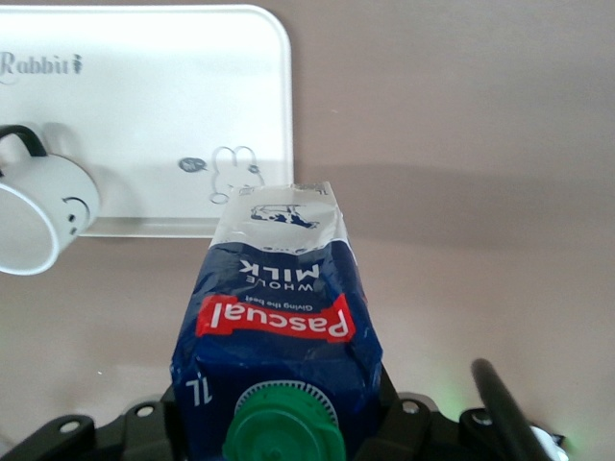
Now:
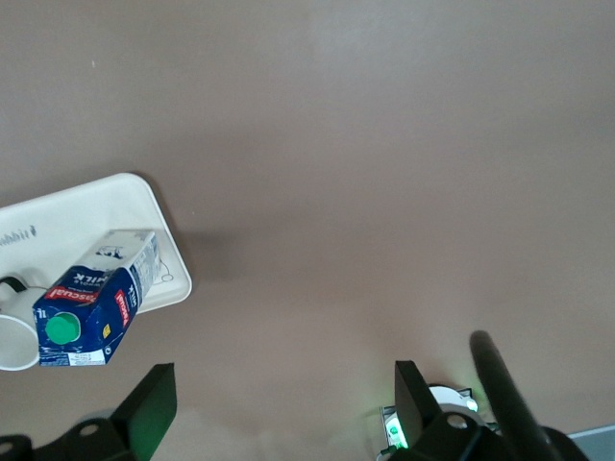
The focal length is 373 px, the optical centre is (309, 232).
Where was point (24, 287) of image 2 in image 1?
[44, 151]
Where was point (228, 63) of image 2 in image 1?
out of view
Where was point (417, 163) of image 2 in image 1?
out of view
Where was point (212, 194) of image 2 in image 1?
[377, 90]
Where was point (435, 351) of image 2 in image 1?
[550, 387]
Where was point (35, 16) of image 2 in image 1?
out of view
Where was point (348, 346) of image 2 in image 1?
[451, 353]
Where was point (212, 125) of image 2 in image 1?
out of view
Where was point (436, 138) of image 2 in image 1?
out of view
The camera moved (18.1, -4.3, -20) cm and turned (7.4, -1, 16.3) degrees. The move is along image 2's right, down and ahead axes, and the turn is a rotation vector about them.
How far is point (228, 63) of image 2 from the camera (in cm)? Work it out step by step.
Match in image 1: out of view, so can't triangulate
Estimated depth: about 49.2 cm
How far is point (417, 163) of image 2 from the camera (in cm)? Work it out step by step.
Match in image 1: out of view, so can't triangulate
Estimated depth: about 56.4 cm
